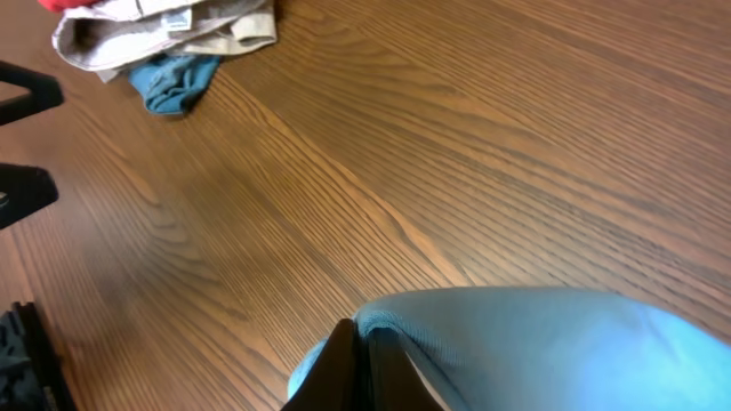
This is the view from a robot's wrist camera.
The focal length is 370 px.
Would you say pixel (618, 70) sits under 14cm away from the camera?
No
Which is nearest the camera out of pixel (712, 33) and pixel (168, 136)?
Pixel (712, 33)
Report the point-to-point distance between pixel (712, 33) and pixel (86, 328).
64.1cm
In the actual world, pixel (168, 136) is how far from pixel (331, 34)?
23.2cm
